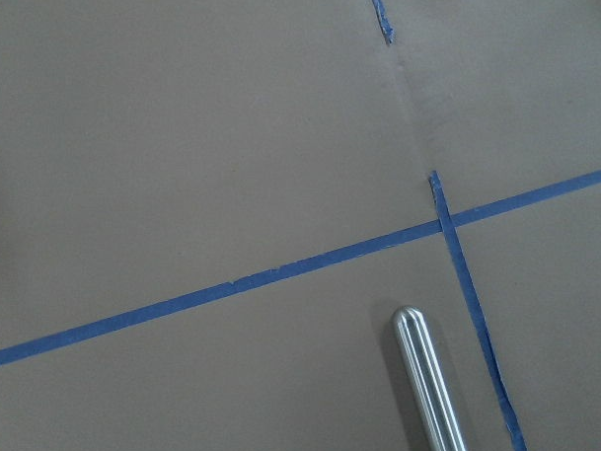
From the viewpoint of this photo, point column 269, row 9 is three hundred fifty-four millimetres away.
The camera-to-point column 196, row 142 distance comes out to three hundred thirty-five millimetres.
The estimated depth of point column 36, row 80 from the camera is three hundred twenty-eight millimetres.
